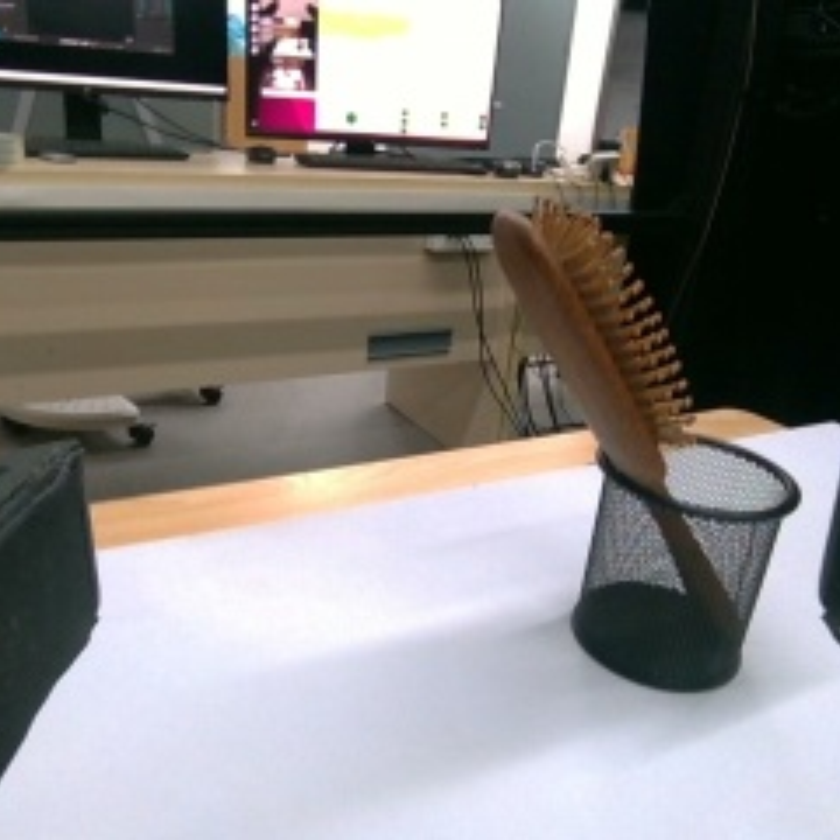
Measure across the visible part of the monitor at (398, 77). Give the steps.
True size ≈ 61.0 cm
Opposite edges: (246, 77), (495, 77)
Size in pixels = 495 − 246 = 249 px
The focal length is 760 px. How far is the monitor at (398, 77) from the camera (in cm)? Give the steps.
Distance = focal length × true size / size in pixels = 760 × 61.0 / 249 = 186.2 cm
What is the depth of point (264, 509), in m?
0.525
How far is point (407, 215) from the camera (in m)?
1.230
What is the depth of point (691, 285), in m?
1.490
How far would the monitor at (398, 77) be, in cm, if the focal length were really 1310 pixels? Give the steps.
Distance = focal length × true size / size in pixels = 1310 × 61.0 / 249 = 320.9 cm
